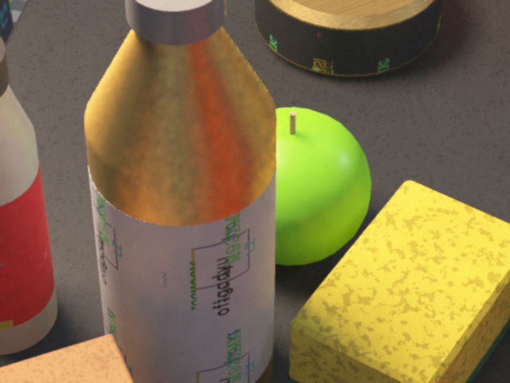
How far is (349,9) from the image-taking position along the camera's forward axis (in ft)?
2.307

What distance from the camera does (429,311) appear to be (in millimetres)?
580

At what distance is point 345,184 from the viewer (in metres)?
0.614

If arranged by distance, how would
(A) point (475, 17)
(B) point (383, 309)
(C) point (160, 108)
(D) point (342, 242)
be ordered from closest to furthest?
(C) point (160, 108), (B) point (383, 309), (D) point (342, 242), (A) point (475, 17)

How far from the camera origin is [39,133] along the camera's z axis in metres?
0.699

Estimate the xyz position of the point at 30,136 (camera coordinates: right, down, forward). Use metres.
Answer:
(-0.077, -0.019, 0.561)

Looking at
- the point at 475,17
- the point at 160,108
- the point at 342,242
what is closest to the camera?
the point at 160,108

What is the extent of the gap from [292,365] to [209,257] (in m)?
0.084

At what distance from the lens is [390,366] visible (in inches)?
22.16

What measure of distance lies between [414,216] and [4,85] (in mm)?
166

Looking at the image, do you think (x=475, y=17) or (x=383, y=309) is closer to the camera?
(x=383, y=309)

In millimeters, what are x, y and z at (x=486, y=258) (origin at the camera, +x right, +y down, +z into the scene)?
(85, 25, 598)

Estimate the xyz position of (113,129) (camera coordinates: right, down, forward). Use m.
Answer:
(-0.043, -0.019, 0.502)

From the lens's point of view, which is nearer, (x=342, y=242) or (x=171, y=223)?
(x=171, y=223)

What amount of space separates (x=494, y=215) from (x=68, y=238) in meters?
0.173

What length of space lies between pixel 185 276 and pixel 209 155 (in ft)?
0.165

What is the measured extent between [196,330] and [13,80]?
21.7 cm

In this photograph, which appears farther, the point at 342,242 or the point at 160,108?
the point at 342,242

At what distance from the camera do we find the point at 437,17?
728 millimetres

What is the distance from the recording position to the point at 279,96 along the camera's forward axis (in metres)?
0.716

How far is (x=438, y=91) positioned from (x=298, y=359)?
0.590 ft

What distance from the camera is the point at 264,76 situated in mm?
725

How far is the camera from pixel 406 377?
56.0 centimetres
